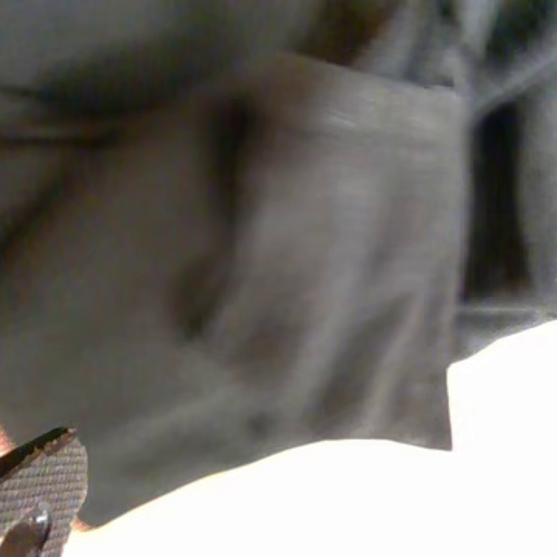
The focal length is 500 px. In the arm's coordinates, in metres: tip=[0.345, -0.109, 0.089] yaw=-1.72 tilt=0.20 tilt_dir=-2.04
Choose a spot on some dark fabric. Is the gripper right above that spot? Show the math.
Dark fabric: pixel (229, 206)
Spot straight below the gripper: (273, 241)
Error right in the picture ≈ -0.014 m
Error up in the picture ≈ 0.019 m
Picture right, in the arm's axes = (cos(yaw), sin(yaw)) = (cos(-1.72), sin(-1.72)) = (-0.149, -0.989)
Picture up, in the arm's axes = (-sin(yaw), cos(yaw)) = (0.989, -0.149)
Move = error right × picture right + error up × picture up = -0.014 × (-0.149, -0.989) + 0.019 × (0.989, -0.149) = (0.021, 0.011) m
New position = tip + move = (0.345, -0.109) + (0.021, 0.011) = (0.366, -0.098) m
Length of the move = √(0.021² + 0.011²) = 0.024 m
Lined up (within 0.02 m)? 0.024 ≥ 0.02, so no
